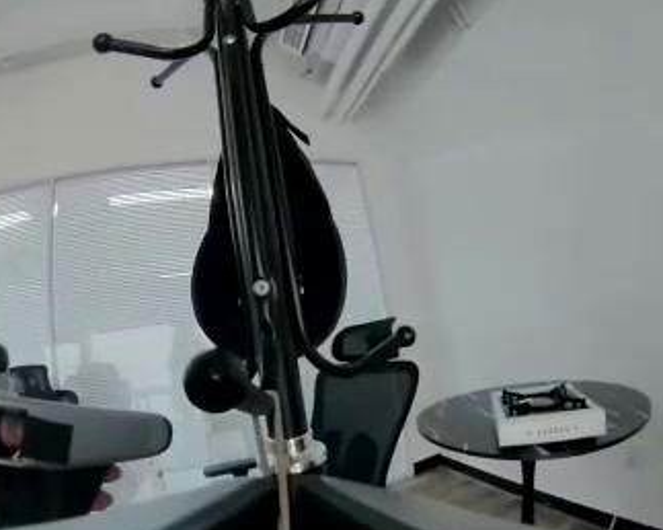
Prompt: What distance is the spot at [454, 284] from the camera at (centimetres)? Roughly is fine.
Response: It's about 192 centimetres away.

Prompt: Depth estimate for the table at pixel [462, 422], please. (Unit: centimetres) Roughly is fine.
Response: Close to 93 centimetres.

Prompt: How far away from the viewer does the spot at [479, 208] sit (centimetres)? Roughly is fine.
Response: Somewhere near 174 centimetres.

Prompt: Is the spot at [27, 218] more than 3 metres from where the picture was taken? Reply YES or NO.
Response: NO.

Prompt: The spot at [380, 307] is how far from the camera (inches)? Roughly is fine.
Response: Its depth is about 85 inches.

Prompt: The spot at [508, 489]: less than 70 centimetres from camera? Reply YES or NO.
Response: NO.

